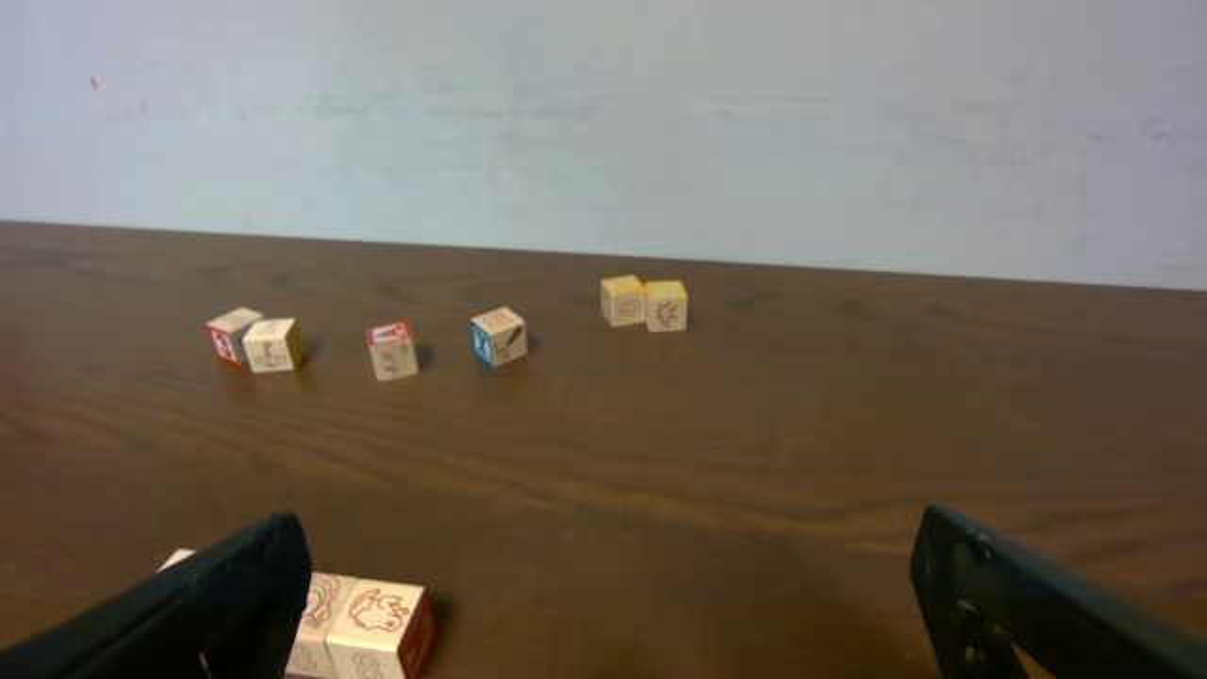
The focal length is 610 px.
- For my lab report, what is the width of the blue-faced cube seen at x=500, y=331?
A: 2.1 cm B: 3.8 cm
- B
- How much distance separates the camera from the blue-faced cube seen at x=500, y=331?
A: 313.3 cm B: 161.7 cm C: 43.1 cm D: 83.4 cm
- C
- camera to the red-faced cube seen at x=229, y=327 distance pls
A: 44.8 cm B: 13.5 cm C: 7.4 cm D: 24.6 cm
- A
